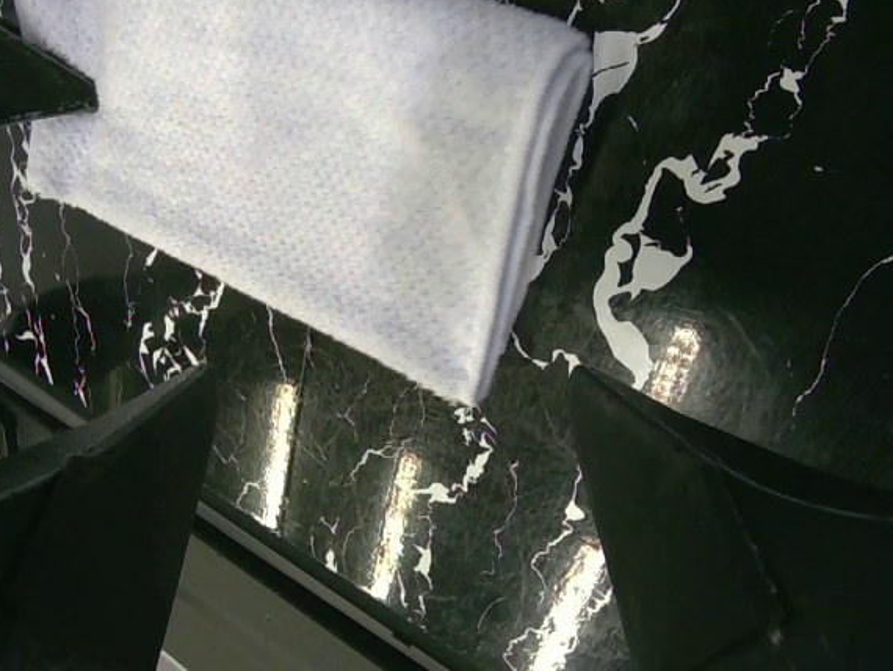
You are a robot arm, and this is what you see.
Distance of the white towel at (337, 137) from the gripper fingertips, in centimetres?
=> 10.0 cm
